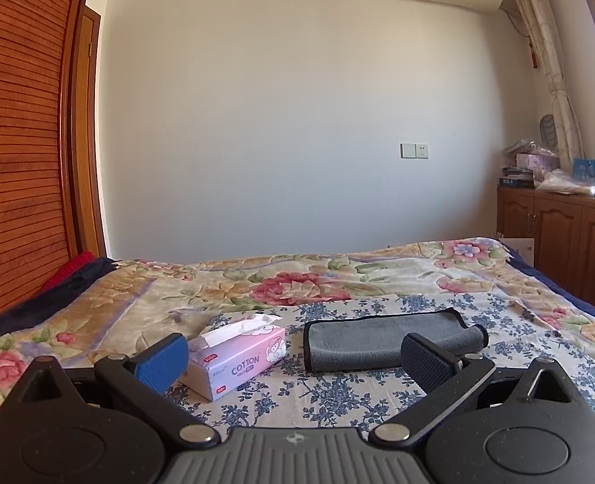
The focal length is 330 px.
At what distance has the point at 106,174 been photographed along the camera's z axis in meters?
1.790

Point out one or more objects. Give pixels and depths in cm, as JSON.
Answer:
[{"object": "floral bedspread", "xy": [293, 279], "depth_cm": 96.0}, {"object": "pink tissue box", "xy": [235, 358], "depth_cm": 41.1}]

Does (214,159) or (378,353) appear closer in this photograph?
(378,353)

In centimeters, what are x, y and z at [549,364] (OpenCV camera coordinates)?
(8.1, 3.8, 7.7)

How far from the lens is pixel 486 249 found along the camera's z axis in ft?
3.483

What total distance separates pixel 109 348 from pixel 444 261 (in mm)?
989

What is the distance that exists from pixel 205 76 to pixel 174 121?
313 millimetres

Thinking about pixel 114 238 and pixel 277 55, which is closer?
pixel 277 55

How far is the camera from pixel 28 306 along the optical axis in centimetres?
57.3

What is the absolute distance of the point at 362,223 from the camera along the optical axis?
6.116 feet

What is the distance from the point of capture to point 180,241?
73.99 inches

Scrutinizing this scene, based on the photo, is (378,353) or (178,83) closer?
(378,353)

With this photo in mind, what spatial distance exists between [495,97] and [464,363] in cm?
223.0

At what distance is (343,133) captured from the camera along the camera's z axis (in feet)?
5.786

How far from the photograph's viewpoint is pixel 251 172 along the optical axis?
1804mm

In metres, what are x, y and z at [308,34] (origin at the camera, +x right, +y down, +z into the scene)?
(0.063, -1.201, 1.638)

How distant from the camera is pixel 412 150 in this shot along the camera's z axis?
177.9 centimetres

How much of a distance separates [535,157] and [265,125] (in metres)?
1.556
